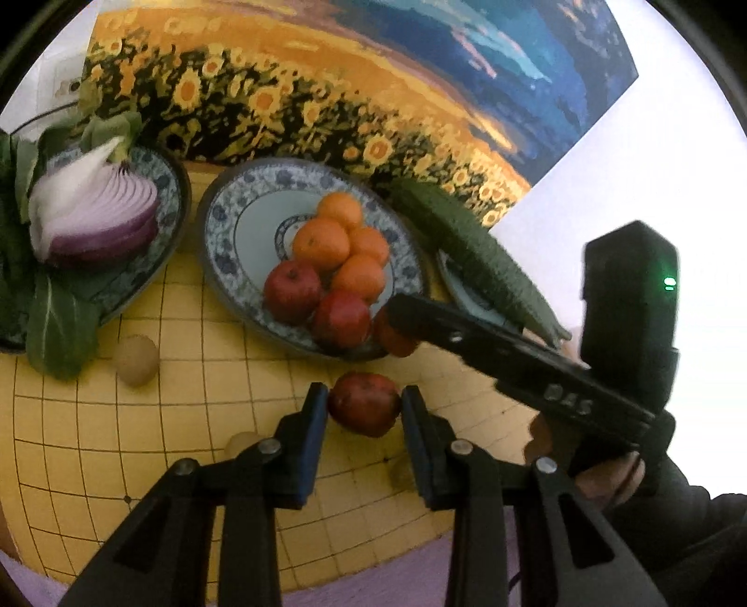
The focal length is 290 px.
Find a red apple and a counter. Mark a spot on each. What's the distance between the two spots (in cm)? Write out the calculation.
Red apple: at (365, 409), depth ~ 11.5 cm
Counter: at (178, 420), depth ~ 10.8 cm
Offset in the image plane ~ 8.9 cm
Depth offset = 11.5 - 10.8 = 0.7 cm
Straight-line distance = sqrt(offset in the image plane**2 + depth offset**2) = sqrt(8.9**2 + 0.7**2) = 8.9 cm
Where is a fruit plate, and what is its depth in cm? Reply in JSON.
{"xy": [224, 234], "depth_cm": 15.8}
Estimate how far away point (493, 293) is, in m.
0.27
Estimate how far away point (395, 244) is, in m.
0.24
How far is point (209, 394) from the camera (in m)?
0.12
